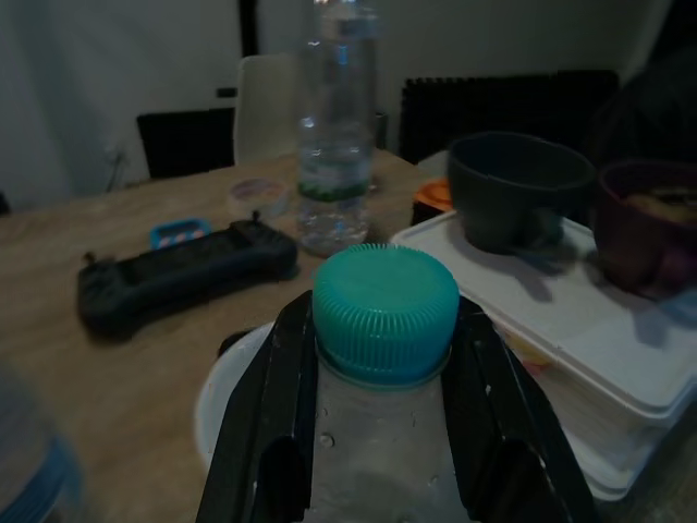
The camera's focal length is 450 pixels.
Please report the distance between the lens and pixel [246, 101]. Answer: 42.2 inches
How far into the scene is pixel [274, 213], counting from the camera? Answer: 17.7 inches
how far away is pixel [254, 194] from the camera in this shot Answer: 18.5 inches
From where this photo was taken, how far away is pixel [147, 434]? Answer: 10.2 inches
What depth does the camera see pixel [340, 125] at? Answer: 14.0 inches
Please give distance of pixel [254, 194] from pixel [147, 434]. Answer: 10.8 inches
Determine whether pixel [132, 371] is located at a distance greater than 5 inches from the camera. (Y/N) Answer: Y
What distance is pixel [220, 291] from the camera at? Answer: 14.2 inches
